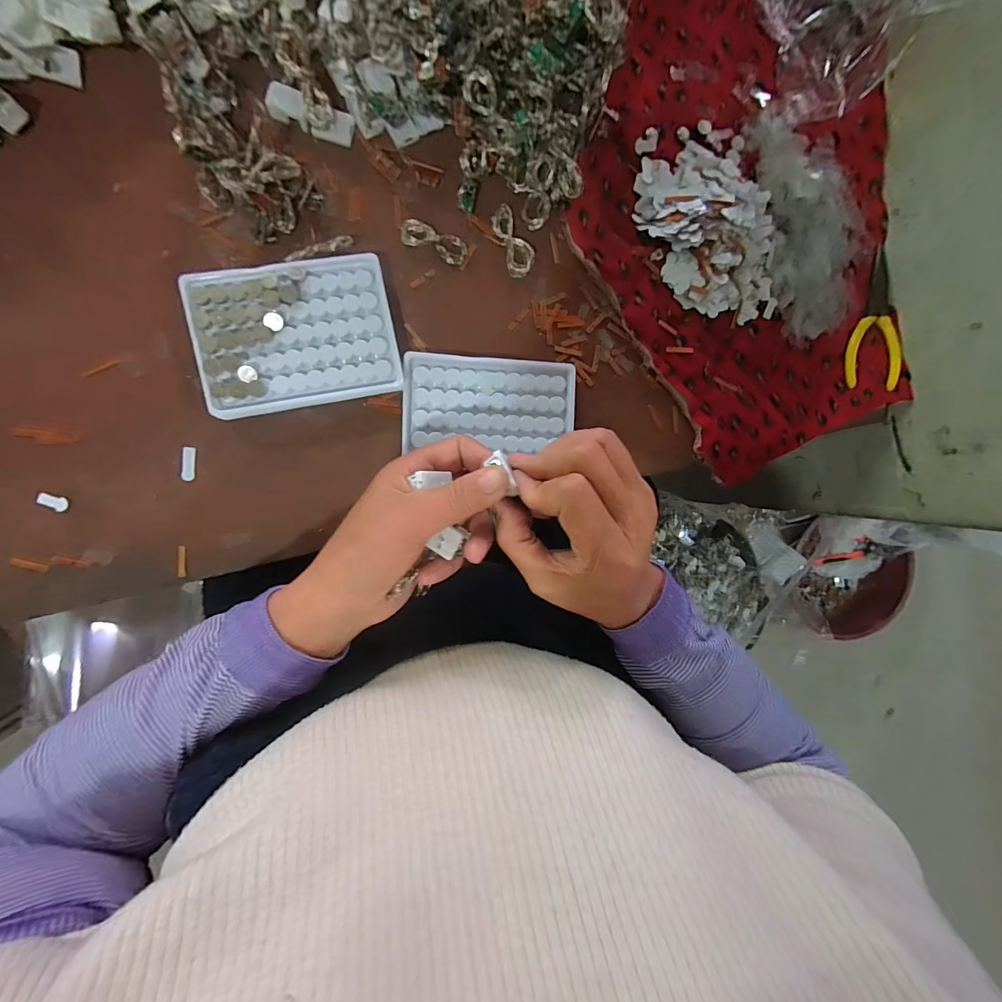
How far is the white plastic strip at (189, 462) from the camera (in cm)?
30.2
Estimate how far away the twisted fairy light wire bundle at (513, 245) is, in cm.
32.4
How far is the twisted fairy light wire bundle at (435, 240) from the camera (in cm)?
31.9
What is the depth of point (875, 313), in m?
0.367
